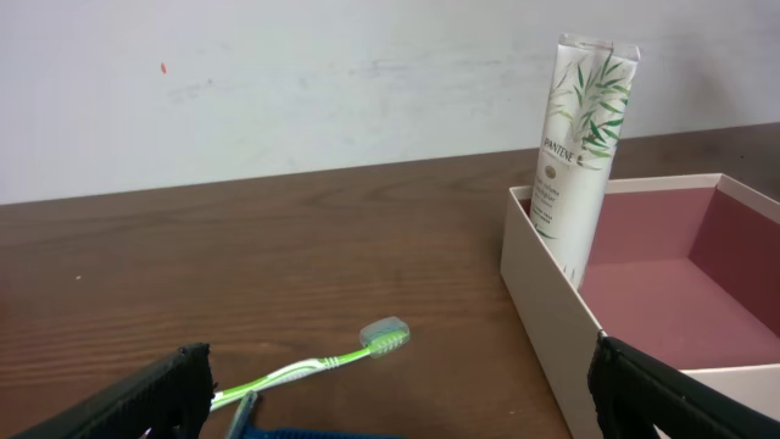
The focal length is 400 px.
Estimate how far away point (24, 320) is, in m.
0.364
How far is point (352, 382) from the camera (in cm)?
29.1
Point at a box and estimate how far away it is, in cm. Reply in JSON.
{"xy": [678, 293], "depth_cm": 35.0}
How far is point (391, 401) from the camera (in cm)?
27.6
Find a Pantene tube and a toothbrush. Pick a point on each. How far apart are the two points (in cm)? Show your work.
Pantene tube: at (594, 61), depth ≈ 24.4 cm
Toothbrush: at (385, 334), depth ≈ 31.5 cm
Gap in the image plane ≈ 23.0 cm
Depth gap = 31.5 - 24.4 = 7.1 cm
Total distance = √(gap in the image plane² + depth gap²) = √(23.0² + 7.1²) = 24.1 cm
